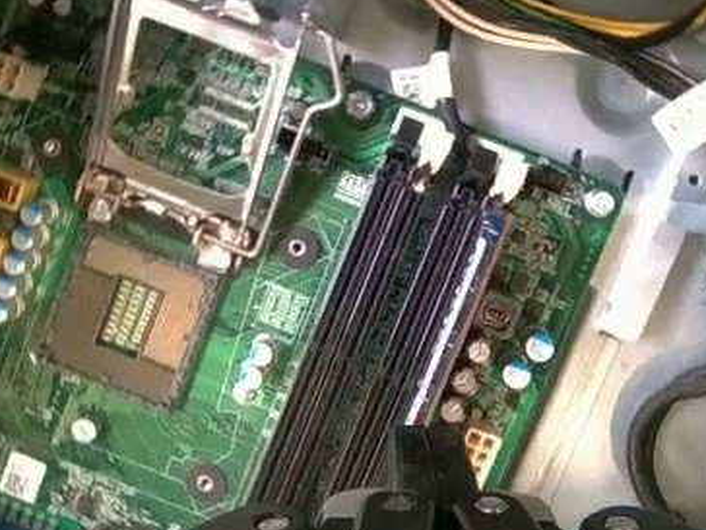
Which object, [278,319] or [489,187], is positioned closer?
[489,187]

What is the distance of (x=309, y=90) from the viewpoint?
0.211 m

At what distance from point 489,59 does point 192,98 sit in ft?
0.278

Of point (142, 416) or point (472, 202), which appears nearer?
point (472, 202)

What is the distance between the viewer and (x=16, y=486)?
0.230 m

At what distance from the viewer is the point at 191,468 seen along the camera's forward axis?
0.744 ft

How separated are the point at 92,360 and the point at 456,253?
108 millimetres

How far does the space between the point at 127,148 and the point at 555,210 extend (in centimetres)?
12.1

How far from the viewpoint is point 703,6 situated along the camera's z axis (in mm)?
191

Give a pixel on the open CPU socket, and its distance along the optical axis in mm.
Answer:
(189, 136), 215 mm

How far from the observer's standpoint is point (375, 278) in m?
0.212

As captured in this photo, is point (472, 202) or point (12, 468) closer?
point (472, 202)

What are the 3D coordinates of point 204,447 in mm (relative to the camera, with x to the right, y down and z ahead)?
(-43, 53, 226)

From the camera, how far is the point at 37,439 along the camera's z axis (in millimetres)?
228

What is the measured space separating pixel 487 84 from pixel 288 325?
0.295 ft

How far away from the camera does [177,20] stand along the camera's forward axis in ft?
0.616

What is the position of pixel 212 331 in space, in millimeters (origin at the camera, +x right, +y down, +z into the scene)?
(-40, 19, 222)

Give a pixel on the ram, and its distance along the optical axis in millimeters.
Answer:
[462,288], 203 millimeters

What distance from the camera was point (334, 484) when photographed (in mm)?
220
